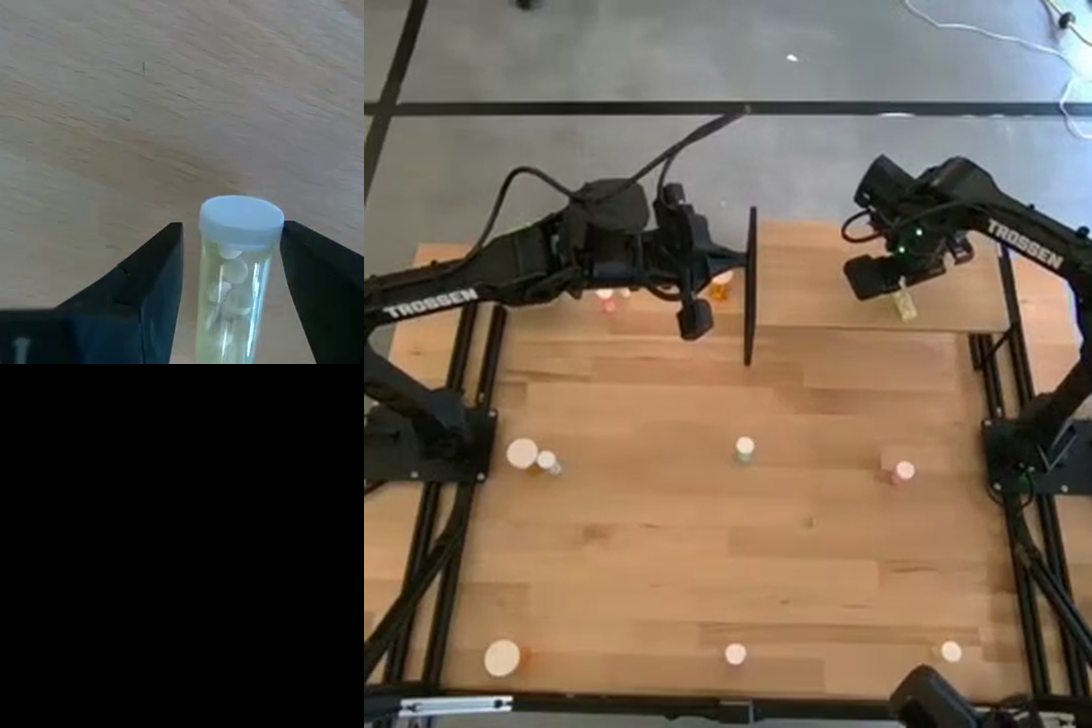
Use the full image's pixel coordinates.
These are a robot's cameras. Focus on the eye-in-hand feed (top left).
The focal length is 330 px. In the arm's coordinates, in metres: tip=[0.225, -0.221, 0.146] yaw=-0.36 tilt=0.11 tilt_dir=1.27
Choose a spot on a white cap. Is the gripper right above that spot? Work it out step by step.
White cap: at (241, 216)
Going straight down, the gripper lands at: (234, 238)
Offset right in the image ≈ 0.003 m
Offset up in the image ≈ 0.007 m
Image right, in the arm's axes = (cos(yaw), sin(yaw)) = (cos(-0.36), sin(-0.36)) = (0.936, -0.352)
Image up, in the arm's axes = (-sin(yaw), cos(yaw)) = (0.352, 0.936)
Move = offset right · image right + offset up · image up = 0.003 · (0.936, -0.352) + 0.007 · (0.352, 0.936) = (0.005, 0.005) m
Goal = tip + move = (0.225, -0.221) + (0.005, 0.005) = (0.230, -0.216) m
Distance to move = √(0.005² + 0.005²) = 0.007 m
Lined up (within 0.02 m)? 0.007 < 0.02, so yes
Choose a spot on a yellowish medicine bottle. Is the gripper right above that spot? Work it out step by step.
Yellowish medicine bottle: at (235, 268)
Going straight down, the gripper lands at: (234, 238)
Offset right in the image ≈ 0.000 m
Offset up in the image ≈ -0.009 m
Image right, in the arm's axes = (cos(yaw), sin(yaw)) = (cos(-0.36), sin(-0.36)) = (0.936, -0.352)
Image up, in the arm's axes = (-sin(yaw), cos(yaw)) = (0.352, 0.936)
Move = offset right · image right + offset up · image up = 0.000 · (0.936, -0.352) + (-0.009) · (0.352, 0.936) = (-0.003, -0.008) m
Goal = tip + move = (0.225, -0.221) + (-0.003, -0.008) = (0.222, -0.229) m
Distance to move = √((-0.003)² + (-0.008)²) = 0.009 m
Lined up (within 0.02 m)? 0.009 < 0.02, so yes
